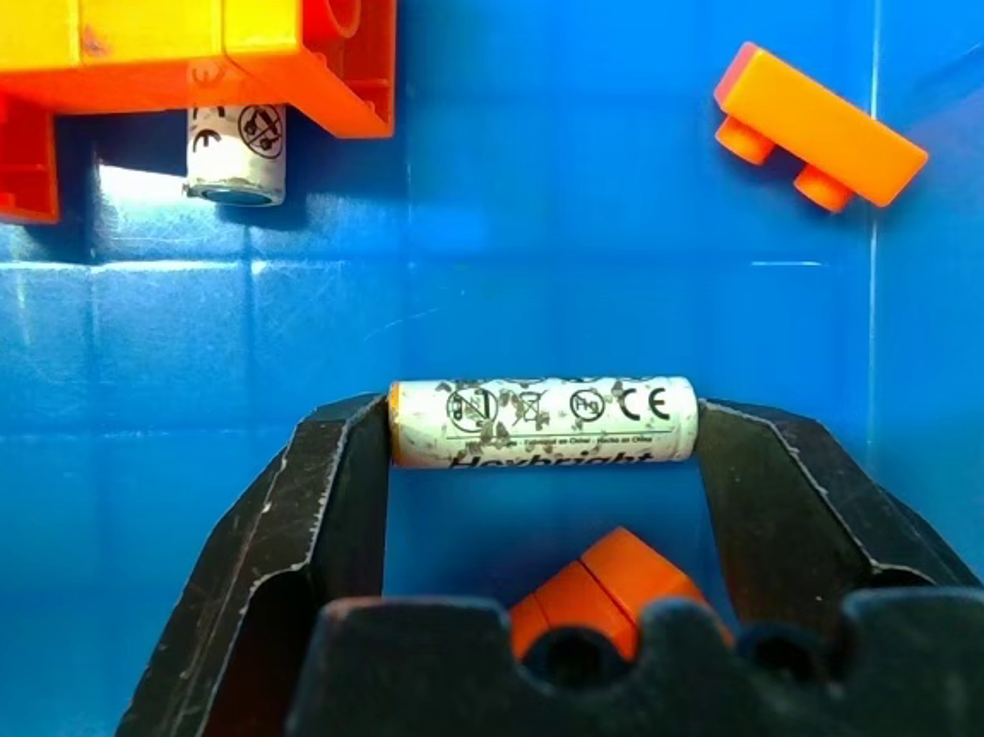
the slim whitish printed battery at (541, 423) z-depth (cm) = 10.4
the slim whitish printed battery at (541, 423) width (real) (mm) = 13
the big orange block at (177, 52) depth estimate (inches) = 3.1
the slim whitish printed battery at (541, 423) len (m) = 0.049
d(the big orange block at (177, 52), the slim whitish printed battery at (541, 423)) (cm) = 6.8
